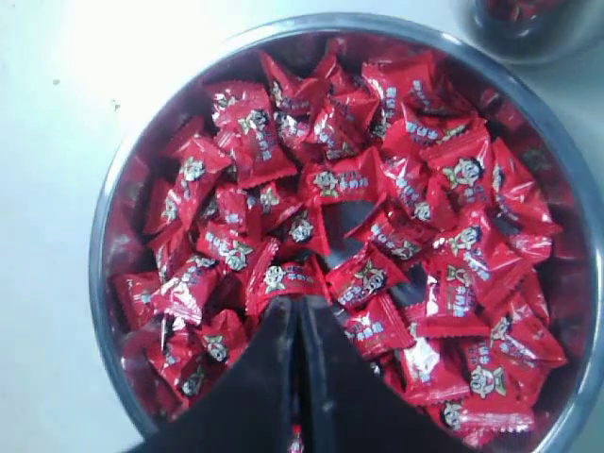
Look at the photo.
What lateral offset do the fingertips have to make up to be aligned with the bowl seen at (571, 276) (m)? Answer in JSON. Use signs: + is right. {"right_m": 0.11}
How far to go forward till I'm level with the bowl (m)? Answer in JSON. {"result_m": 0.06}
